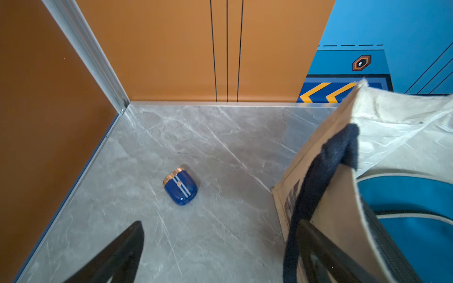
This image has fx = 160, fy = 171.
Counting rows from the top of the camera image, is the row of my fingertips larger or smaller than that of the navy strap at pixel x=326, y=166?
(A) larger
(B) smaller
A
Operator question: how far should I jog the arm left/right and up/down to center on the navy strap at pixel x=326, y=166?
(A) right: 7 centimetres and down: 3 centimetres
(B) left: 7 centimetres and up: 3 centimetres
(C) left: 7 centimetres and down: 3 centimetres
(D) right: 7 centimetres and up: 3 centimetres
D
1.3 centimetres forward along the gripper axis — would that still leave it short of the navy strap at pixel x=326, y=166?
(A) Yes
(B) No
A
